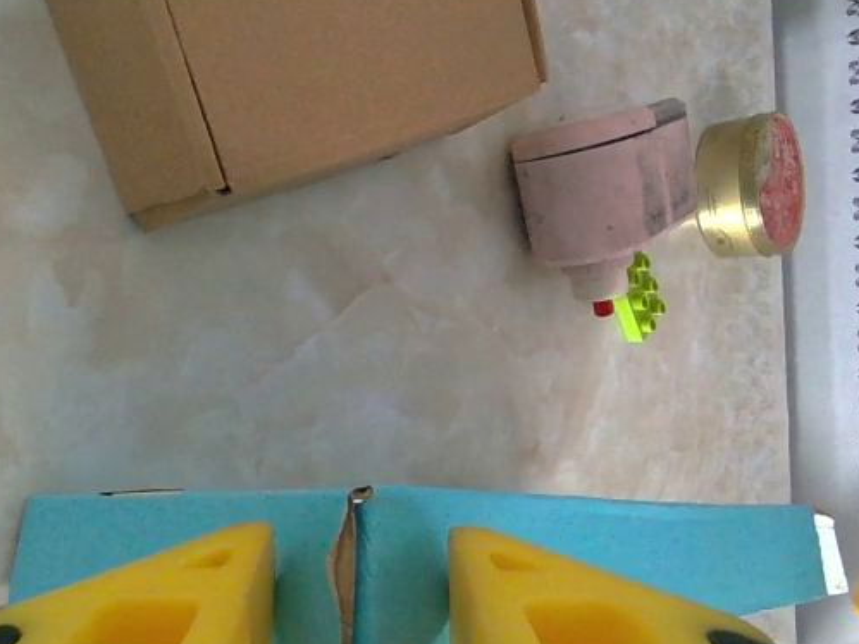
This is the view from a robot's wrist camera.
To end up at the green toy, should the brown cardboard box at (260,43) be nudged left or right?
right
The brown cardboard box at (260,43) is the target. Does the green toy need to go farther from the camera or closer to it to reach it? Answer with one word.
closer
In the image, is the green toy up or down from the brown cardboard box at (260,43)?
down
